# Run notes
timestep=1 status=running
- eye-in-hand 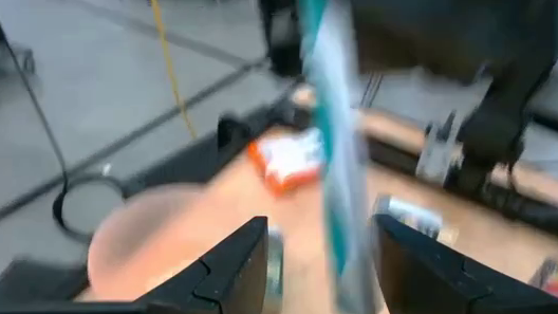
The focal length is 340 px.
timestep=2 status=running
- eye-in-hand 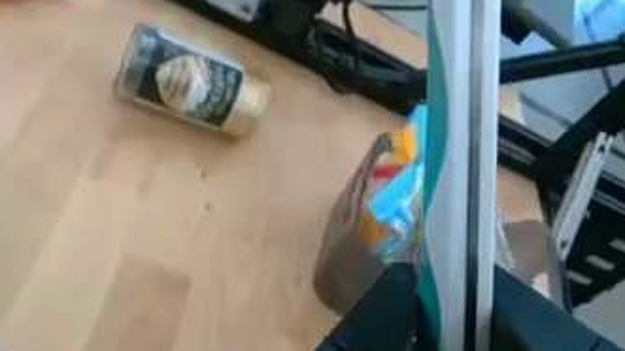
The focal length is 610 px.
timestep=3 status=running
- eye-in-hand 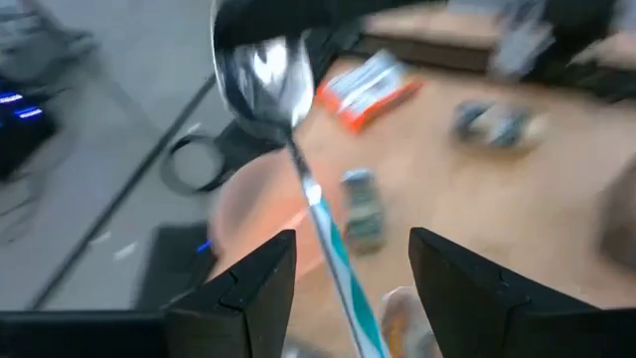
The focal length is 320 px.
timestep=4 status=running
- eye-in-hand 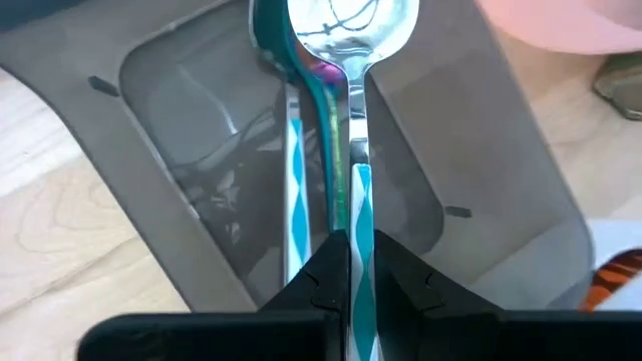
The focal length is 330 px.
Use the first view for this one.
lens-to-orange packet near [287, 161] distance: 22.0 inches
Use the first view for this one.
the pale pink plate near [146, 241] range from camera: 16.8 inches
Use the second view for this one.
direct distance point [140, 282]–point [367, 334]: 14.4 inches
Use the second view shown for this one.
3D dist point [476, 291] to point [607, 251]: 31.4 inches
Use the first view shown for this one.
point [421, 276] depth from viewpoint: 2.9 inches
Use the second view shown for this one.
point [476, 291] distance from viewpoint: 3.3 inches
